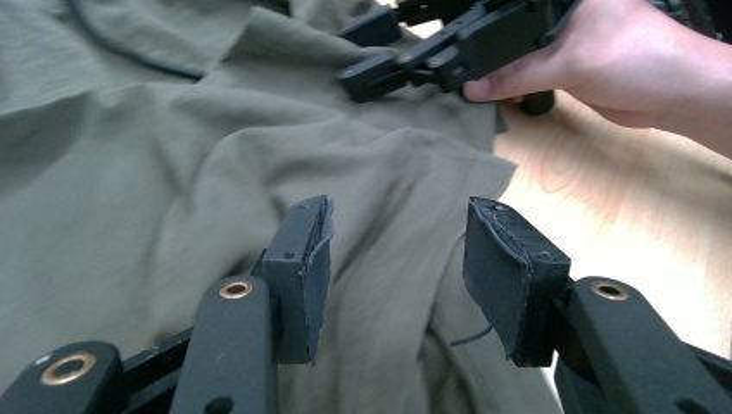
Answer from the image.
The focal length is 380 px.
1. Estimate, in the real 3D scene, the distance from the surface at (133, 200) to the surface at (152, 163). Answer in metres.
0.024 metres
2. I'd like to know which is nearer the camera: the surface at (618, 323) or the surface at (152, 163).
the surface at (618, 323)
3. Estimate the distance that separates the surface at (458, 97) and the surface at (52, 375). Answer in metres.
0.231 metres
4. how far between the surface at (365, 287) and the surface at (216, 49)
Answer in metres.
0.187 metres
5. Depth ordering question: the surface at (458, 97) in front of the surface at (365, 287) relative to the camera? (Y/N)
N
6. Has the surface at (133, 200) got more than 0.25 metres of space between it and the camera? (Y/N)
N
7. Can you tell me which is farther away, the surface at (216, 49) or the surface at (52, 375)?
the surface at (216, 49)
